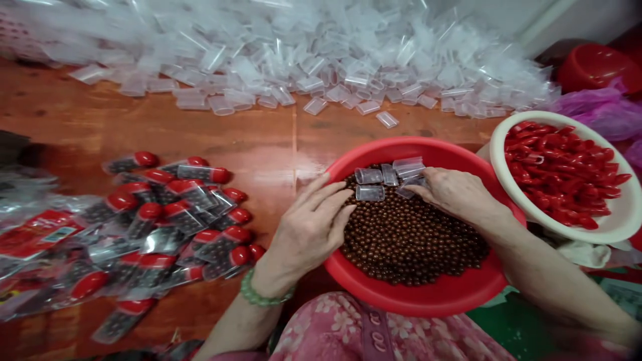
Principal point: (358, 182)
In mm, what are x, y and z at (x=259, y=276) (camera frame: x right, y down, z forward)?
(-105, 132, 171)

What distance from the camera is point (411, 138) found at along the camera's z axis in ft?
0.868

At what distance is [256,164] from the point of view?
338 millimetres

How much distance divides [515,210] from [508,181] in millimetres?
65

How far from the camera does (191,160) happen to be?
1.003 feet

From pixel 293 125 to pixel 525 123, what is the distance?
497 millimetres

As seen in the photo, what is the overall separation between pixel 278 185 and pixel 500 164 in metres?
0.406

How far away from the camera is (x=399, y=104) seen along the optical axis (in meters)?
0.436

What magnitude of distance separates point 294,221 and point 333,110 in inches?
14.54

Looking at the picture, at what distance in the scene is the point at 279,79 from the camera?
0.370m

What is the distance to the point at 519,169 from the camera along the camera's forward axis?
32.7cm

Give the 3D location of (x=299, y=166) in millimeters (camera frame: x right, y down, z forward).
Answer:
(-126, -44, 345)

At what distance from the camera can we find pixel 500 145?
0.919 feet

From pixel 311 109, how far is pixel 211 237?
1.287 ft

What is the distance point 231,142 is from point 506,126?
1.784 ft

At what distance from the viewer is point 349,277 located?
197mm

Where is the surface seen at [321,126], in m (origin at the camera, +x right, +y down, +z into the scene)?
(-0.087, -0.174, 0.381)

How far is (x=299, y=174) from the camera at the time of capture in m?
0.340
